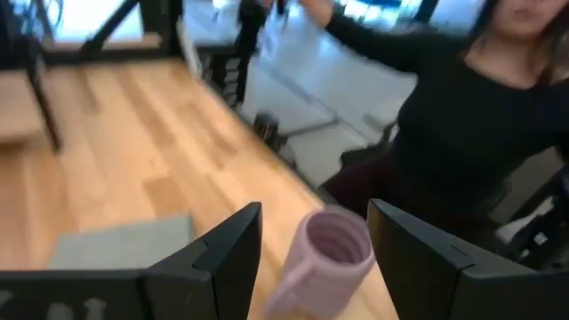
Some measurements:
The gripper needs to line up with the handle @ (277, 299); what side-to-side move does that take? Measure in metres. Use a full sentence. The lateral shift required before the jaws line up with the handle @ (277, 299) is 0.020 m to the left.
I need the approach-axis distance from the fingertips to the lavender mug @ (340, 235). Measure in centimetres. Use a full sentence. In the pointing direction, the distance still to close between the jaws and the lavender mug @ (340, 235) is 18.7 cm.
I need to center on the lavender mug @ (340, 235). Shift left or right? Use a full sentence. To bring the tool in line with the lavender mug @ (340, 235), nudge it right.
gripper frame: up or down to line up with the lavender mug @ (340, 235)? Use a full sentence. In the gripper's frame, pointing straight at the lavender mug @ (340, 235) requires the gripper to move down.
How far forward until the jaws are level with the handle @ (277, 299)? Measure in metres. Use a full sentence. The remaining forward travel before the fingers are even with the handle @ (277, 299) is 0.114 m.
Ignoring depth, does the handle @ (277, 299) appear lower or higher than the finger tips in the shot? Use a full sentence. The handle @ (277, 299) is lower in the shot.
